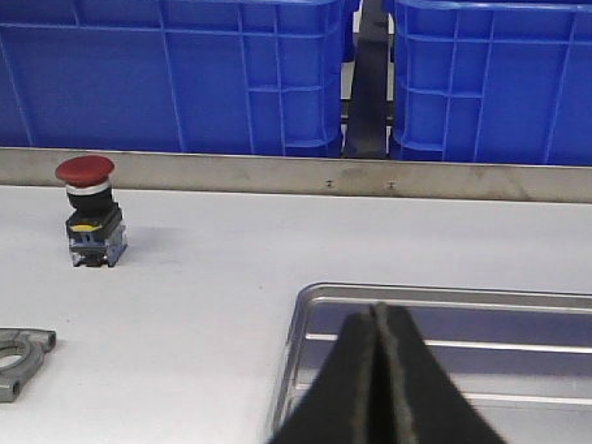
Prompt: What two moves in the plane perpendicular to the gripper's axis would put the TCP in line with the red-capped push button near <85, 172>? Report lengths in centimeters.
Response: The gripper should go 20 cm to the left and 8 cm down.

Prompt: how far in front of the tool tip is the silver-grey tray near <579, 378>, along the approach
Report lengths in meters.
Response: Close to 0.22 m.

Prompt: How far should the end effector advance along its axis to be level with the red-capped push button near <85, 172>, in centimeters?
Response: About 33 cm, forward only.

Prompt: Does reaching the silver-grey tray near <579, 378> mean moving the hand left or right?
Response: The answer is right.

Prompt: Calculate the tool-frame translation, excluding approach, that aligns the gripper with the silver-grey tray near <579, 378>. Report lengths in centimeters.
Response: The alignment correction needed for the silver-grey tray near <579, 378> in the end effector's frame is 12 cm to the right and 17 cm down.

